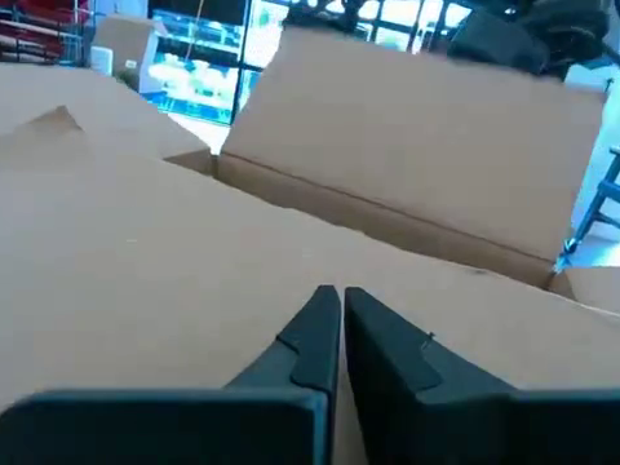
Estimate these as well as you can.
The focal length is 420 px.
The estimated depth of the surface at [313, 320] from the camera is 3.3in.
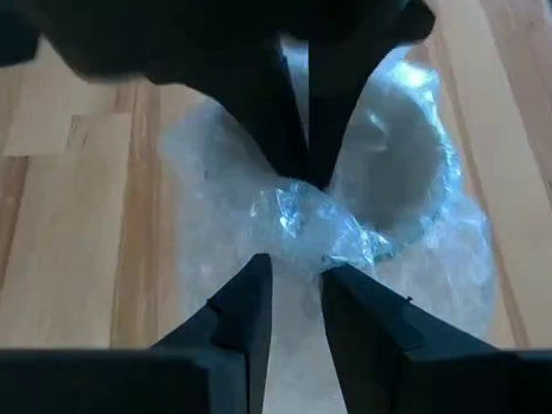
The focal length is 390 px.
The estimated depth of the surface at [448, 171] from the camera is 5.2in.
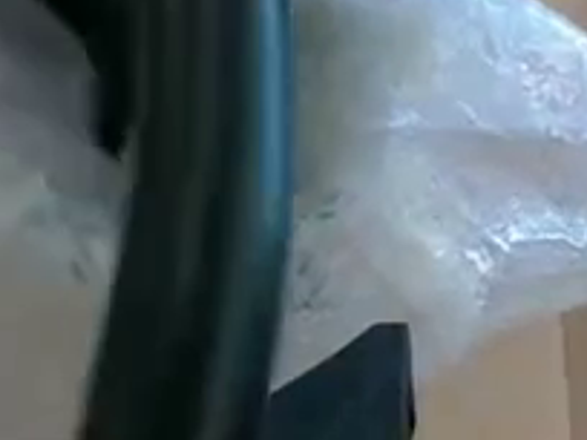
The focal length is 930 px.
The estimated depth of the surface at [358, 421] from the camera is 3.3in.
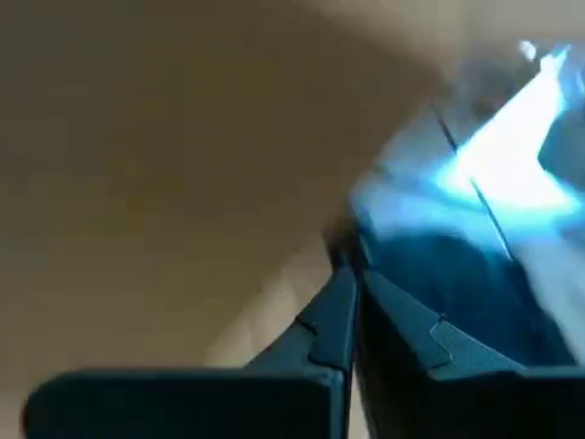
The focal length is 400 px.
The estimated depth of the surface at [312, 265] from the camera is 15.9in.
